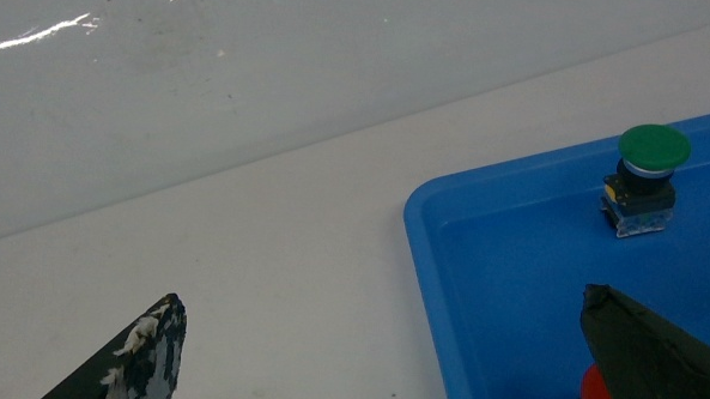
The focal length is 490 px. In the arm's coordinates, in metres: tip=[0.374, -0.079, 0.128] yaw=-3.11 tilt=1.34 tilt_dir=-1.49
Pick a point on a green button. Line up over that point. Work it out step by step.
Green button: at (651, 146)
Where the gripper would land: below the image
Gap right in the image ≈ 0.153 m
Gap up in the image ≈ 0.174 m
Image right, in the arm's axes = (cos(yaw), sin(yaw)) = (cos(-3.11), sin(-3.11)) = (-1.000, -0.032)
Image up, in the arm's axes = (-sin(yaw), cos(yaw)) = (0.032, -1.000)
Move = gap right × image right + gap up × image up = 0.153 × (-1.000, -0.032) + 0.174 × (0.032, -1.000) = (-0.147, -0.179) m
Goal = tip + move = (0.374, -0.079) + (-0.147, -0.179) = (0.227, -0.258) m
Length of the move = √((-0.147)² + (-0.179)²) = 0.232 m
Already lined up (within 0.02 m)? 0.232 ≥ 0.02, so no
